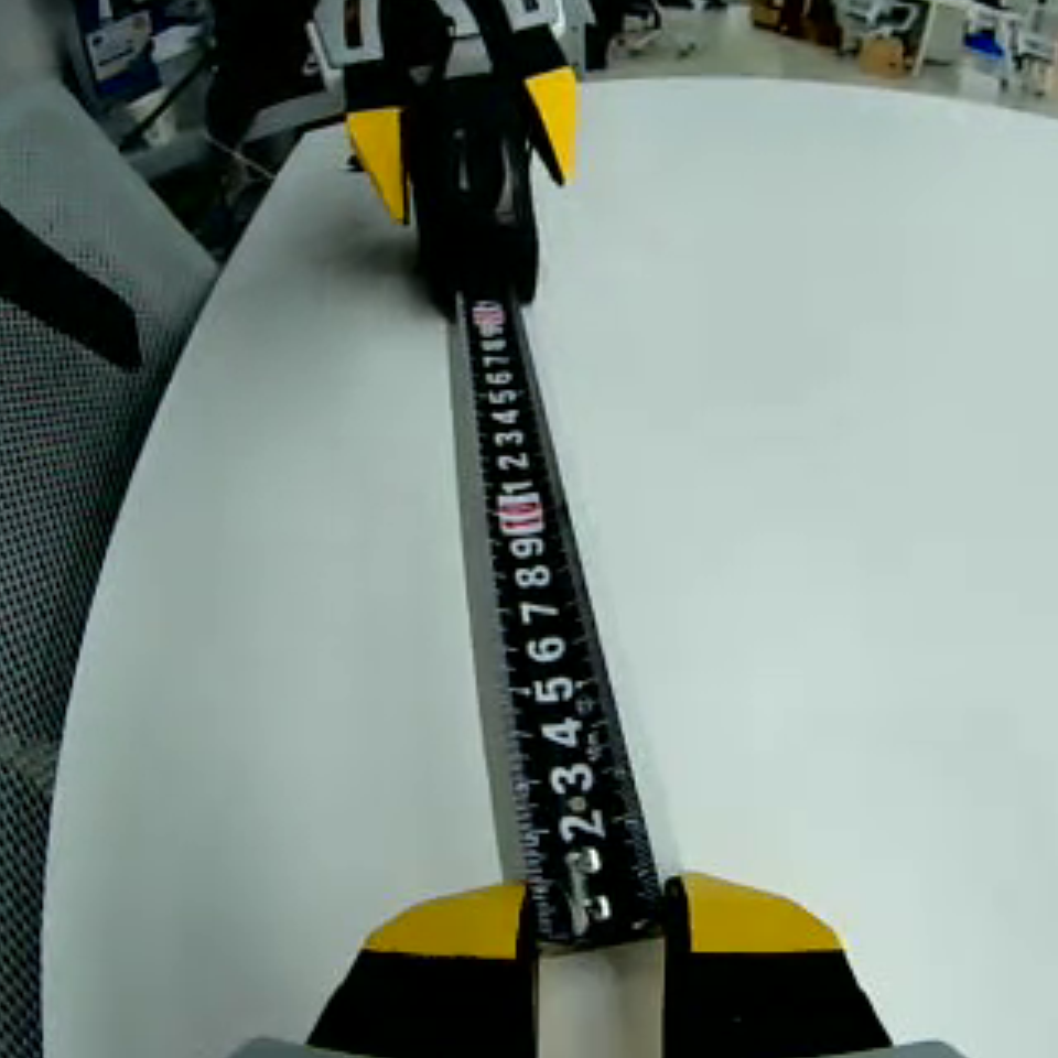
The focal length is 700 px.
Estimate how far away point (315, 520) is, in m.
0.19
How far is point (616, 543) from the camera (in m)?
0.18
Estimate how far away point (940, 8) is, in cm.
297.1
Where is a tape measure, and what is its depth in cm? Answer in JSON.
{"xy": [590, 871], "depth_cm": 11.7}
